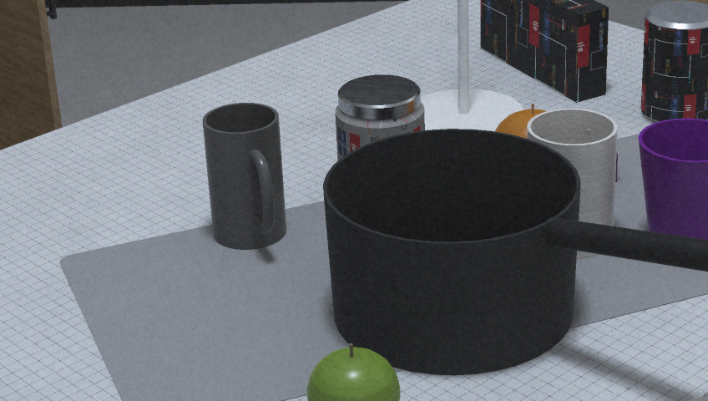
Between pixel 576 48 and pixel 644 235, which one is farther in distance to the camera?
pixel 576 48

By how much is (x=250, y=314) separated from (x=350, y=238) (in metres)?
0.15

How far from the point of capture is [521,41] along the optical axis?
1683 millimetres

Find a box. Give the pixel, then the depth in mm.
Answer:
[550, 42], 1632 mm

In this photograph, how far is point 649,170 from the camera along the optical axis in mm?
1295

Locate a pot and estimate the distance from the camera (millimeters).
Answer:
[467, 281], 1133 millimeters

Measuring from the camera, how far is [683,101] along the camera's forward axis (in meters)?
1.54

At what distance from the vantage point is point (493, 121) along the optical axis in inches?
61.08

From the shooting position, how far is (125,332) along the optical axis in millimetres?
1246

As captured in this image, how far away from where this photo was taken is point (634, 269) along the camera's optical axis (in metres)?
1.30

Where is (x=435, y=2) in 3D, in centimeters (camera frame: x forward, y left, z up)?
(191.0, -10.0, 24.4)

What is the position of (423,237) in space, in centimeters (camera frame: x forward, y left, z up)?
(133.3, -6.0, -3.2)

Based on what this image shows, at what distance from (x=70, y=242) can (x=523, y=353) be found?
0.44 m

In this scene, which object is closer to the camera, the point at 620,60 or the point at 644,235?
the point at 644,235

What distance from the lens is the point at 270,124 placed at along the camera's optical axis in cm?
132.6

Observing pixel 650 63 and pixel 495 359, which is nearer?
pixel 495 359

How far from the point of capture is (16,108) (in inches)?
104.53

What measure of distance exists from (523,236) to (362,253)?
12.0 centimetres

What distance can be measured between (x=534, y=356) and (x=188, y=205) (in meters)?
0.41
